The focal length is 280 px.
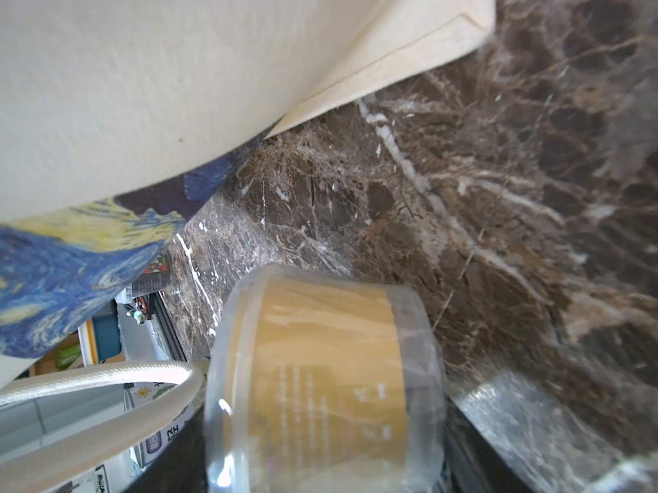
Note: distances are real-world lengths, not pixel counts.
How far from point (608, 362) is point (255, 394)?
0.340 feet

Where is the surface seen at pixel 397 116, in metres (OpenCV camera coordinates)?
(0.030, -0.054, 0.123)

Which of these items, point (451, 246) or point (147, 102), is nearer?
point (147, 102)

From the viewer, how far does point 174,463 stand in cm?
6.3

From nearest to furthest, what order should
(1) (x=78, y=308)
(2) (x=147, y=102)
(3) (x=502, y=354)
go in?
(2) (x=147, y=102)
(3) (x=502, y=354)
(1) (x=78, y=308)

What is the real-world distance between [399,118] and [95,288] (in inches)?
6.22

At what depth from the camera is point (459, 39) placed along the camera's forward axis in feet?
0.321

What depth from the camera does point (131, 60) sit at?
2.06 inches

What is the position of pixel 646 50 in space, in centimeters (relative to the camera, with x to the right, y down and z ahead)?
(8.2, -4.7, 7.2)

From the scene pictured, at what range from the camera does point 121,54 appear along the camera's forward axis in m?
0.051

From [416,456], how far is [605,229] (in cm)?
8.1

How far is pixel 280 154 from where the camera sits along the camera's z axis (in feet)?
0.611

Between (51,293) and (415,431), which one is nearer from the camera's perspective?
(415,431)

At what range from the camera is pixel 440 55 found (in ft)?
0.341

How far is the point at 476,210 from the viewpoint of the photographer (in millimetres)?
105

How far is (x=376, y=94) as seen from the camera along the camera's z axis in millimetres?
129

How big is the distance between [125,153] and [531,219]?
0.123 meters
